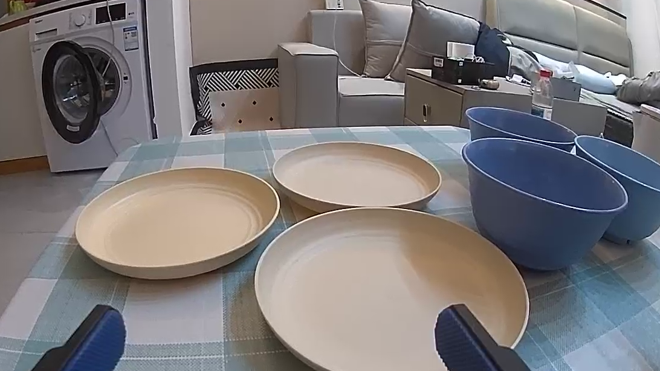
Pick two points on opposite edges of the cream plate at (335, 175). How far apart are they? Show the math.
Actual size ≈ 19.8 cm
Edges: (275, 178), (438, 172)
Size in pixels = √((438 − 275)² + (178 − 172)²) = 163 px
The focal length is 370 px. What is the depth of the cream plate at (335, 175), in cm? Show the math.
Distance from the camera = focal length × actual size / size in pixels = 370 × 19.8 / 163 = 44.9 cm
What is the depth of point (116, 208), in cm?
37.1
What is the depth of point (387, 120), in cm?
153.7
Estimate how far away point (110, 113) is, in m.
1.615
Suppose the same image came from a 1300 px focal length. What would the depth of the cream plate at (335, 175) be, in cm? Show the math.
Distance from the camera = focal length × actual size / size in pixels = 1300 × 19.8 / 163 = 157.9 cm
